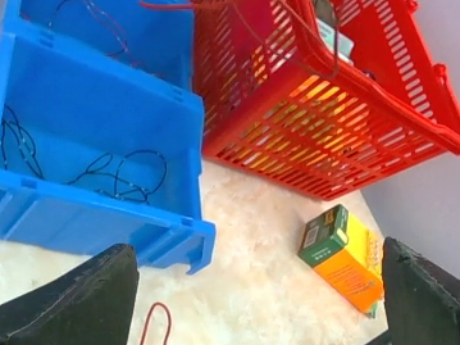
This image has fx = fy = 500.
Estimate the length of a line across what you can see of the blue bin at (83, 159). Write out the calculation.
Physical size ≈ 18.0 cm
Edges: (79, 252), (117, 61)
Apparent size = sqrt((117 - 79)^2 + (252 - 61)^2) = 195 px
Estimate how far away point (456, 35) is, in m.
0.832
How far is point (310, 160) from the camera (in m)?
0.682
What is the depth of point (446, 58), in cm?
84.7
